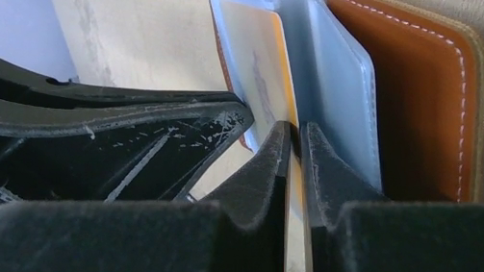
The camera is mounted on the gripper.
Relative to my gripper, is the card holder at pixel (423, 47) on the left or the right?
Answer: right
